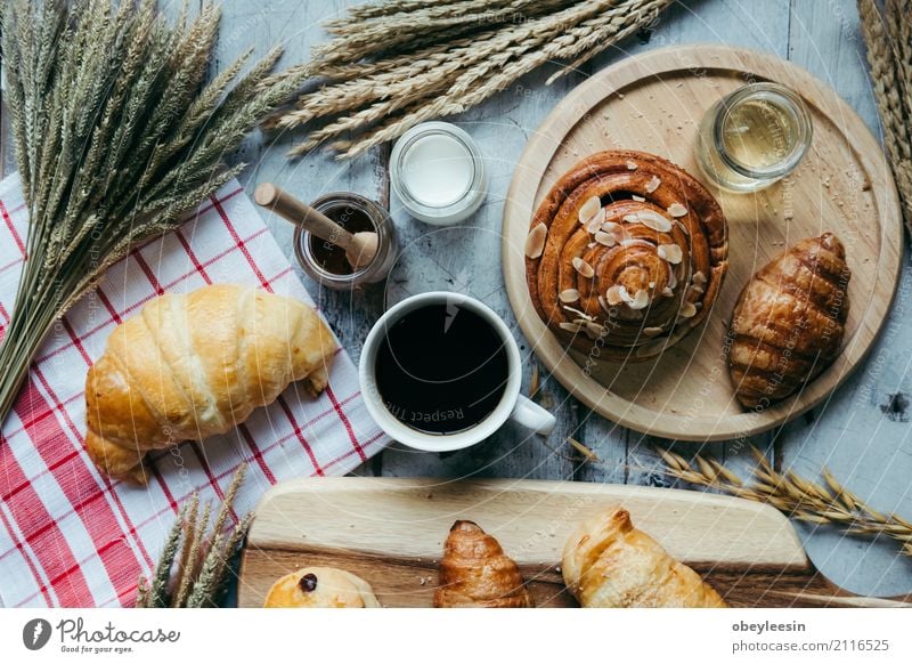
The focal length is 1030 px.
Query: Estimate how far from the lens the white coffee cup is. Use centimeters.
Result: 57.4cm.
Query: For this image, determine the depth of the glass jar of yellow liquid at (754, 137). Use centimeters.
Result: 60.1cm.
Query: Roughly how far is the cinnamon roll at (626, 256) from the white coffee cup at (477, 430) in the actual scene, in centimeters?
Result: 12.6cm.
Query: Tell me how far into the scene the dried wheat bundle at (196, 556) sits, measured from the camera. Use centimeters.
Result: 61.7cm.
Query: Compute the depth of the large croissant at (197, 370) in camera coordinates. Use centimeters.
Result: 59.6cm.
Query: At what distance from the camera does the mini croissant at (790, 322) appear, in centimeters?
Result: 58.6cm.
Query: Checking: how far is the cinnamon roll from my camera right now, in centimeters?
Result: 56.3cm.
